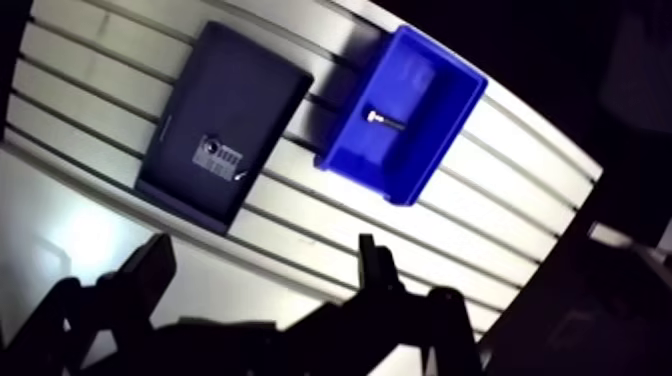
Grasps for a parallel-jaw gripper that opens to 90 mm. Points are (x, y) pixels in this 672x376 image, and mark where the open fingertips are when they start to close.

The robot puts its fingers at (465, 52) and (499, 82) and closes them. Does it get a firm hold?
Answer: No

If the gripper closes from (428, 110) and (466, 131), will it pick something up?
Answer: Yes

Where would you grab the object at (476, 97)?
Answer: [[337, 96], [366, 112]]

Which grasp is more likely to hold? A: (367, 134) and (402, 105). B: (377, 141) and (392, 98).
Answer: B

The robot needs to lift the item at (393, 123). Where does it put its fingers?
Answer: [[380, 134], [390, 106]]

